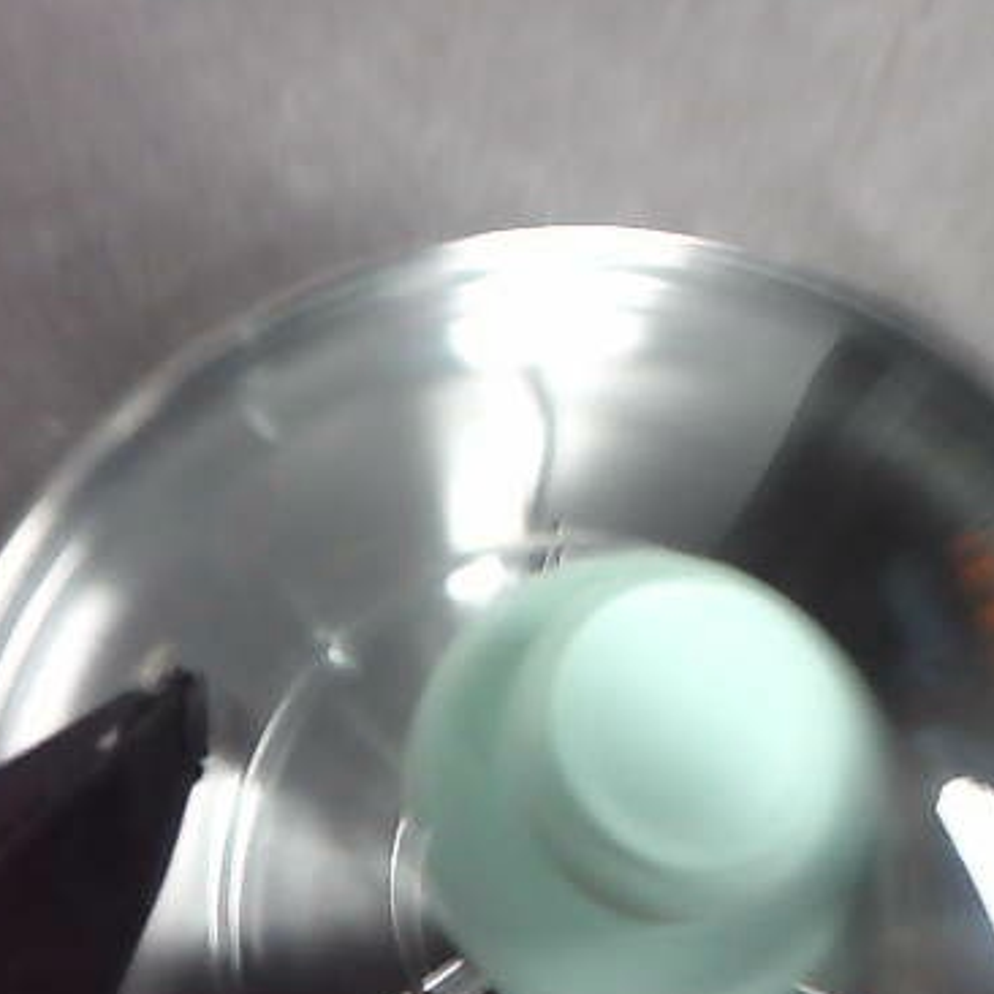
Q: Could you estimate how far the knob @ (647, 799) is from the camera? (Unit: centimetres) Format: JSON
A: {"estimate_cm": 10.6}
